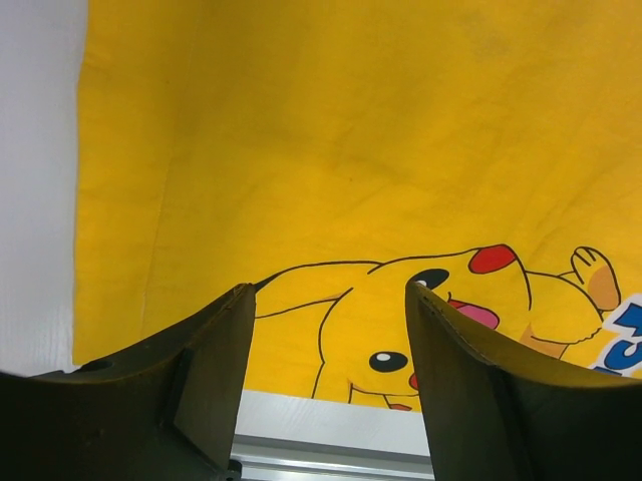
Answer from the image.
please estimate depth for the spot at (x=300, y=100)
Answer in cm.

19.3 centimeters

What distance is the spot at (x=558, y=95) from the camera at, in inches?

8.1 inches

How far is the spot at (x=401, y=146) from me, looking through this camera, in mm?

211 millimeters

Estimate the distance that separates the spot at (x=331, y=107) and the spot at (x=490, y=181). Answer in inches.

4.1 inches

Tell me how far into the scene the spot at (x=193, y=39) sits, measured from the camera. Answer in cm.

17.4 centimeters

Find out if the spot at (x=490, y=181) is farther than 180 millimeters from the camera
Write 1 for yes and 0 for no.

1

